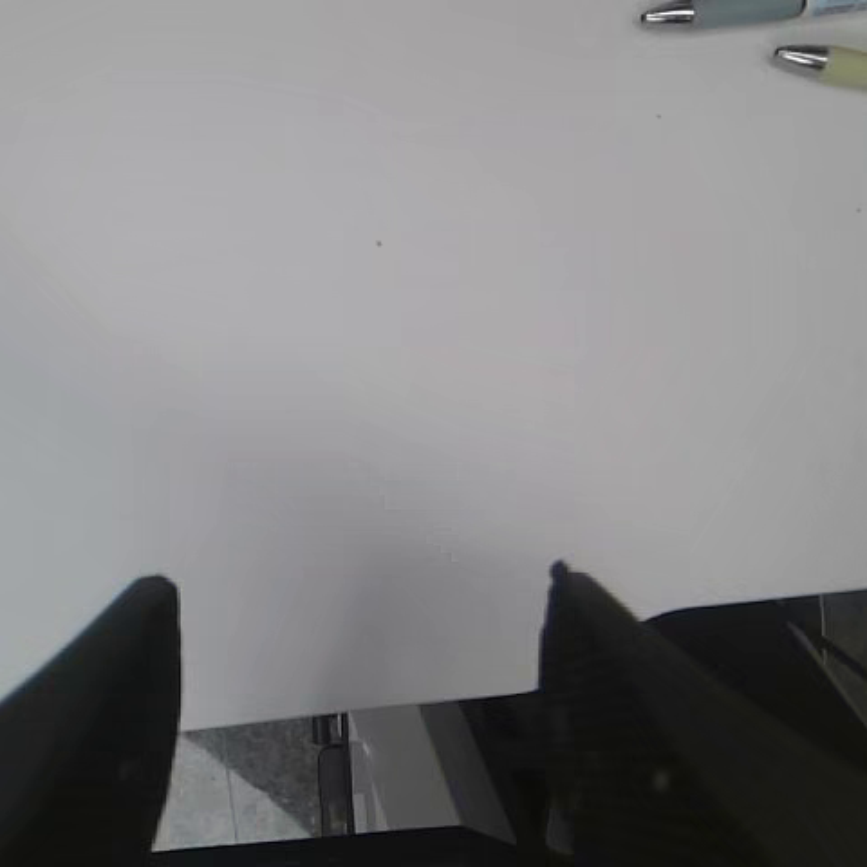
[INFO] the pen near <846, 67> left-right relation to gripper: right
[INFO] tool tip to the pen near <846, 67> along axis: 235 mm
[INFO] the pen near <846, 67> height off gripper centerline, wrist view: up by 70 mm
